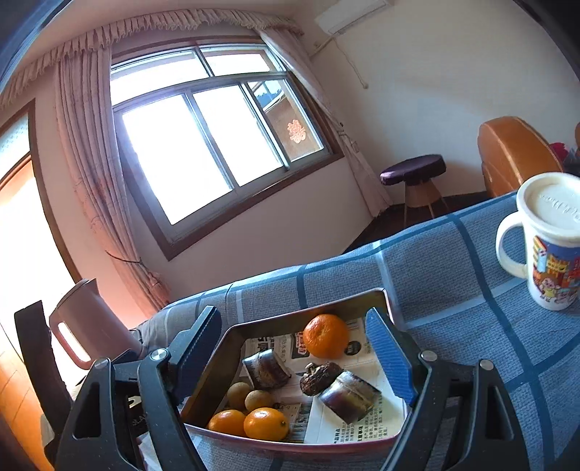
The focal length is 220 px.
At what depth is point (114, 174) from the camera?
2.585 ft

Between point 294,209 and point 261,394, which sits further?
point 294,209

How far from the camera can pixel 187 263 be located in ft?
3.795

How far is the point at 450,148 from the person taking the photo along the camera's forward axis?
1.588 m

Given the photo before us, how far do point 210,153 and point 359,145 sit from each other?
64.12 inches

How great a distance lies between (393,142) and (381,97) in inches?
19.87

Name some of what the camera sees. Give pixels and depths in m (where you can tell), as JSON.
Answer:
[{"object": "wrinkled dark fruit", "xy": [319, 377], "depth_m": 0.158}, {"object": "white lidded mug", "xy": [551, 246]}, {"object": "pink kettle", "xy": [90, 319]}]

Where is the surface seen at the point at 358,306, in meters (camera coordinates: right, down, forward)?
(0.069, 0.060, 0.221)

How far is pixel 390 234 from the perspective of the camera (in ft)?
6.238

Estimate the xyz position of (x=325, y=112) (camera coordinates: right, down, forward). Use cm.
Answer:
(33.0, -135.7, 189.5)

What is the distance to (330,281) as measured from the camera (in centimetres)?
26.3

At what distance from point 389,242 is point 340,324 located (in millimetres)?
115

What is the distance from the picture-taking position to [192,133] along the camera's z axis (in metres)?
1.269

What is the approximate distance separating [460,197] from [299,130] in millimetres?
1754

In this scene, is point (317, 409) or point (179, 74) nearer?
point (317, 409)

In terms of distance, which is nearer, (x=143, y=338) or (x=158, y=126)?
(x=143, y=338)

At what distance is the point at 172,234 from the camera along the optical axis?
1.142 metres

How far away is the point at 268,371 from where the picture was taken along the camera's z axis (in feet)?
0.638
